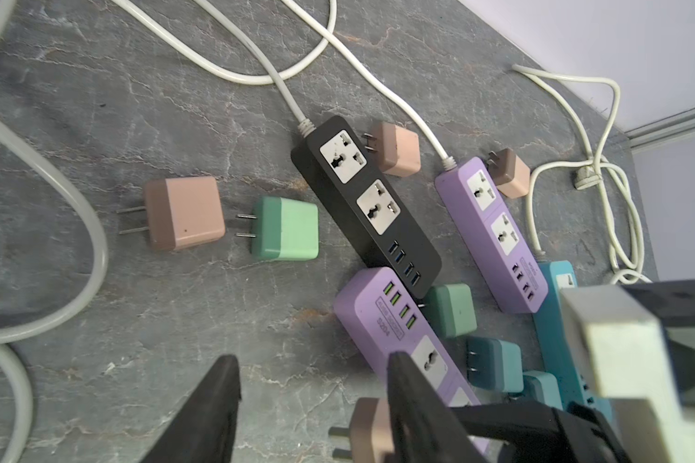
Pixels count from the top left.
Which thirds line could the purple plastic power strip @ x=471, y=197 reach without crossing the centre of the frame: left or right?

Right.

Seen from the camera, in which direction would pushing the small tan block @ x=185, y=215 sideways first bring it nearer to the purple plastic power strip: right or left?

Right.

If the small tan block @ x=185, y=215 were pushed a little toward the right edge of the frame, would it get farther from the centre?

No.

